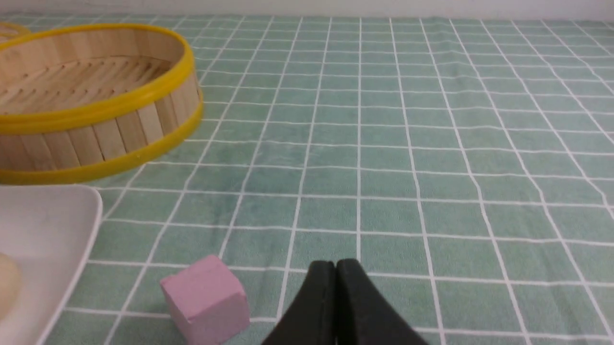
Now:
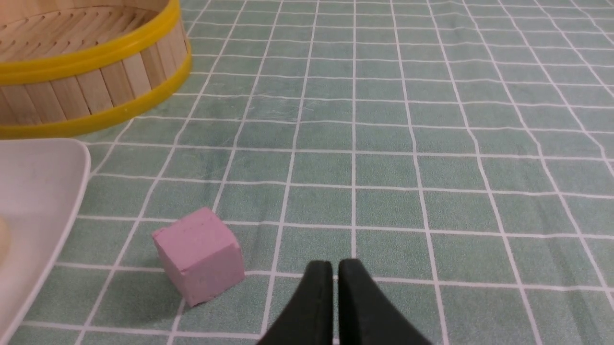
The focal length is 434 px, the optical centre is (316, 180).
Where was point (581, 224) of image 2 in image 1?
[585, 271]
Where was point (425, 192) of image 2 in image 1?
[429, 238]
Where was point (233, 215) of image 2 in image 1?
[239, 261]
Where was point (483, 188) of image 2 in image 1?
[487, 234]
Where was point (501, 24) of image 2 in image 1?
[502, 72]
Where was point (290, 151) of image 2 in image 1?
[297, 196]
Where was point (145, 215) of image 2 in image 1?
[153, 261]
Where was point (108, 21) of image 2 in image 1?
[124, 71]
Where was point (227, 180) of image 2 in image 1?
[234, 225]
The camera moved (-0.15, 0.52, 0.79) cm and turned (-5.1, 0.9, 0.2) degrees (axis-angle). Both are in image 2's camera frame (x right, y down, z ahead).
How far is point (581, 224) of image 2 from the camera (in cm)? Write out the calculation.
In image 1: (585, 271)
Lens distortion: small
Without the rotation = (585, 271) rotated by (5.1, -0.9, -0.2) degrees = (572, 230)
Disparity in x = 572 - 581 = -9 px, too small to triangulate
Depth ≈ 29.8 cm
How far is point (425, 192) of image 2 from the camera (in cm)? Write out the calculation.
In image 1: (429, 238)
Lens distortion: small
Without the rotation = (429, 238) rotated by (5.1, -0.9, -0.2) degrees = (421, 199)
Disparity in y = 199 - 192 = 7 px, too small to triangulate
Depth ≈ 32.3 cm
